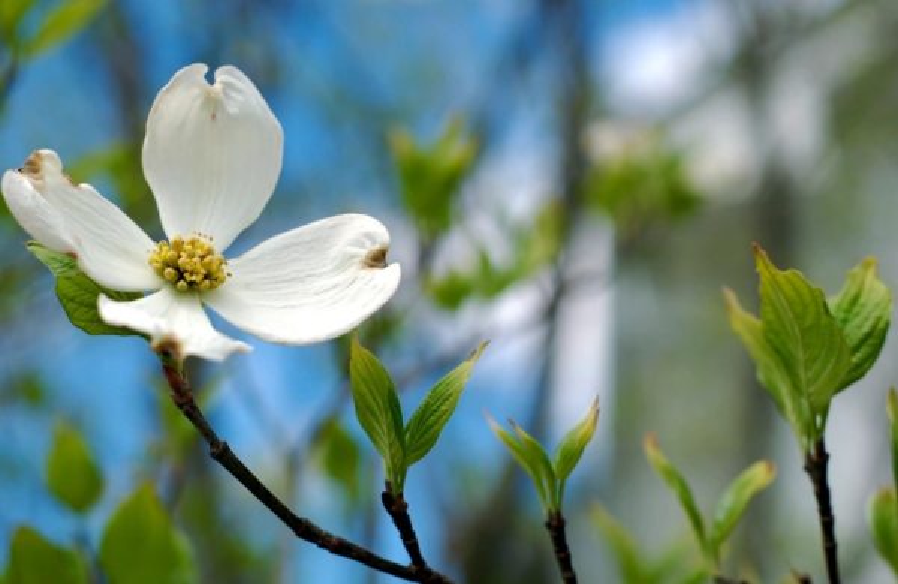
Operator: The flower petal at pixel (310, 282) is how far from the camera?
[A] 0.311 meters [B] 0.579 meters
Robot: [A] 0.311 meters
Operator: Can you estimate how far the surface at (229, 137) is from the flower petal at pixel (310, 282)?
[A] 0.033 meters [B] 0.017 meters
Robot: [A] 0.033 meters
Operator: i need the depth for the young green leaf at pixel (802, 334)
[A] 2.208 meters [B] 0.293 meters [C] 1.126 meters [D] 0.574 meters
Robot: [B] 0.293 meters
